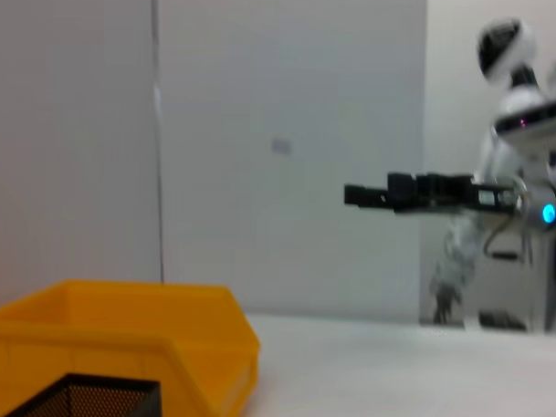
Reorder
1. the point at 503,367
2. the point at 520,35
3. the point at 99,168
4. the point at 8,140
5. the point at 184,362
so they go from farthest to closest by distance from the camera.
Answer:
the point at 520,35
the point at 99,168
the point at 503,367
the point at 8,140
the point at 184,362

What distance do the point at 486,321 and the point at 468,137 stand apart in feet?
2.521

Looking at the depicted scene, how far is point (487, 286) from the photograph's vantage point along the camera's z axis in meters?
2.457

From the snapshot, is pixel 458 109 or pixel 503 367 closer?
pixel 503 367

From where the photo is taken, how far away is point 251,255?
0.849m

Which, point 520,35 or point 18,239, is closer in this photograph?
point 18,239

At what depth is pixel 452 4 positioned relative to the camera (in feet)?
7.537

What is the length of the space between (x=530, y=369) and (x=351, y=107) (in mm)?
404

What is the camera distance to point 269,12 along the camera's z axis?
804 millimetres

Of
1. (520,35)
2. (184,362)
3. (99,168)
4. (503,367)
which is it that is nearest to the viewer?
(184,362)

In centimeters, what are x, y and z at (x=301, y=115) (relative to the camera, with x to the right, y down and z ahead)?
(3.4, -13.6, 80.8)

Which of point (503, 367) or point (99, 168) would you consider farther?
point (99, 168)

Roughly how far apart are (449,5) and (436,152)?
599 millimetres

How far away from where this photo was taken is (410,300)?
31.80 inches

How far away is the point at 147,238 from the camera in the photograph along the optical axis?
0.844 m

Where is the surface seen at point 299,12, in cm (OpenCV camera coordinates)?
(3.1, -27.9, 79.4)

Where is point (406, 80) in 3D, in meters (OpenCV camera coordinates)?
(0.177, -0.177, 0.772)

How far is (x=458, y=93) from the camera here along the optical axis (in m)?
2.328

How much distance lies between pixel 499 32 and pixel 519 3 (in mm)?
439

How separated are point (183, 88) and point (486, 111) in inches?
70.51

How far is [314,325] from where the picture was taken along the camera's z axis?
0.785m

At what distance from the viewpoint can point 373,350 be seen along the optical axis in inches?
27.11

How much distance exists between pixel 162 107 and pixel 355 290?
403mm
